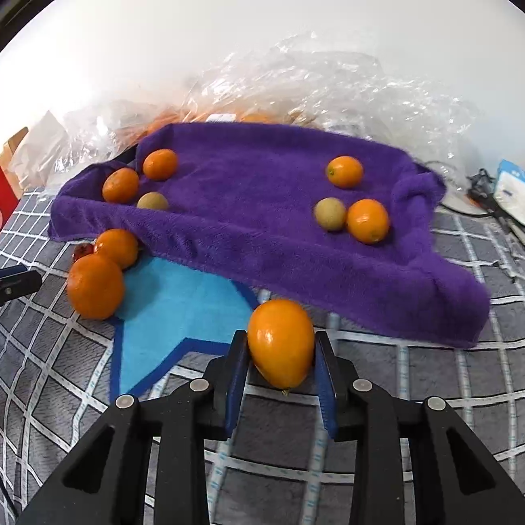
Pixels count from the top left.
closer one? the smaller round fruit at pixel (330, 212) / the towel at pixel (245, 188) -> The smaller round fruit.
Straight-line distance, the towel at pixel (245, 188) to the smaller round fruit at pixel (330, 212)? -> 4 inches.
